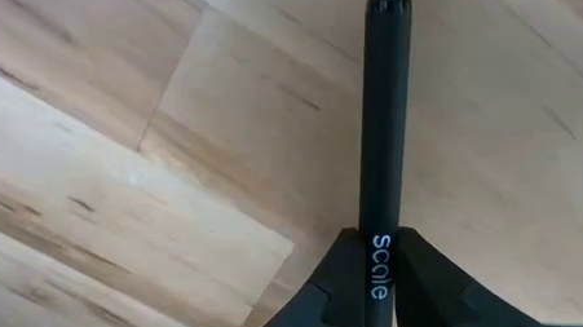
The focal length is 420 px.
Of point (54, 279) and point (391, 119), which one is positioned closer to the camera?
point (391, 119)

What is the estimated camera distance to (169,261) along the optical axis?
126mm

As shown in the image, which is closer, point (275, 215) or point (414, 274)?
point (414, 274)

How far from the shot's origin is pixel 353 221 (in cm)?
11.4

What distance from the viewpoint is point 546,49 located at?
0.310ft

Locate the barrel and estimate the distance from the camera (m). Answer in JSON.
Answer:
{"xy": [381, 230], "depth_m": 0.094}

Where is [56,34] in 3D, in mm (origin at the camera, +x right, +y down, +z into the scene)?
(-57, -31, 109)

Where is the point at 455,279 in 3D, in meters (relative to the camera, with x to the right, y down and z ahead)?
(0.030, 0.021, 0.072)

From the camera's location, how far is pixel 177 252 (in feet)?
0.410

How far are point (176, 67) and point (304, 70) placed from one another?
32 mm

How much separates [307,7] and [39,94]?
0.072m

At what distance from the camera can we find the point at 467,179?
107 millimetres

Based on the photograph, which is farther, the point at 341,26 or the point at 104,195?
the point at 104,195

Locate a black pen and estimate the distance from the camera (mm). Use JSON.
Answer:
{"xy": [384, 97], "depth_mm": 87}

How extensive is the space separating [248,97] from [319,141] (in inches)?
0.83

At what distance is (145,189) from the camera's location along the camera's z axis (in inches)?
4.71

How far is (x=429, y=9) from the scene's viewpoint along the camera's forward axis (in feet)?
0.313

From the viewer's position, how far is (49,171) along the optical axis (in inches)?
4.79

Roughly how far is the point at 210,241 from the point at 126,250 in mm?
25
